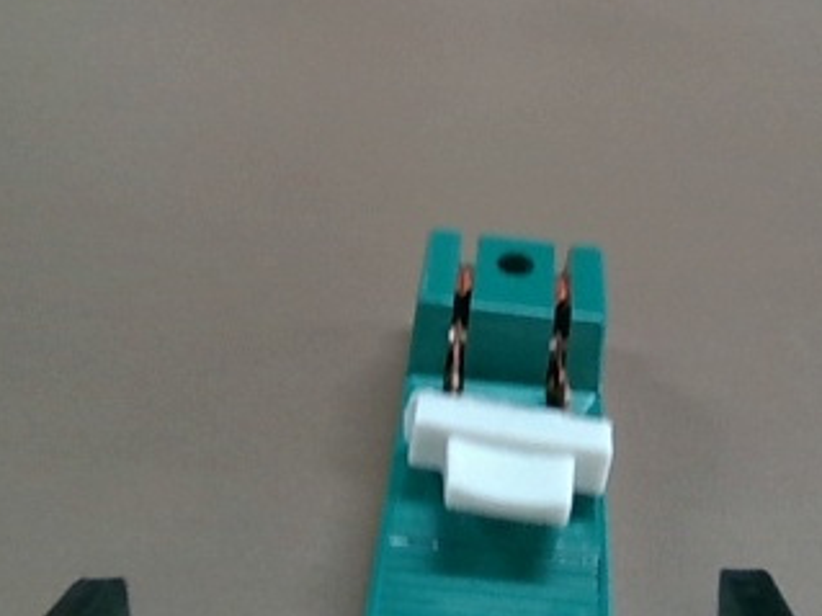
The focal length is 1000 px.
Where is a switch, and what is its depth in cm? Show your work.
Location: (490, 539)
Opposite edges: (387, 495), (607, 521)
Apparent span = √((607 - 387)² + (521 - 495)²) = 222 px
Physical span ≈ 4.0 cm
Depth = focal length · physical span / apparent span = 1000 · 4.0 / 222 = 18.0 cm
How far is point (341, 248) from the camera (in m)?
0.292
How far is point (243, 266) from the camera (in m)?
0.281
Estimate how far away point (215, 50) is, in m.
0.386
